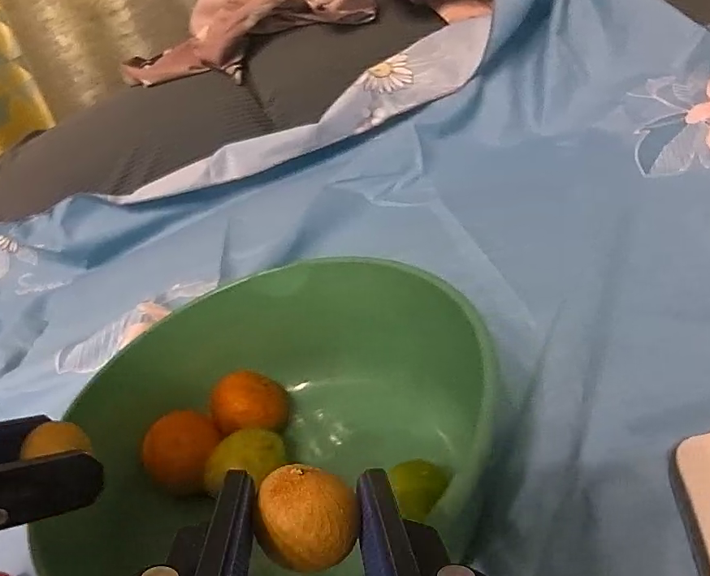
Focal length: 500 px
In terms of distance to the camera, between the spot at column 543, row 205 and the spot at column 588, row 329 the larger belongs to the spot at column 543, row 205.
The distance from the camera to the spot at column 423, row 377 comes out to twenty-four centimetres.
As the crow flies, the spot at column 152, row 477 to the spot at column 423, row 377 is fifteen centimetres.
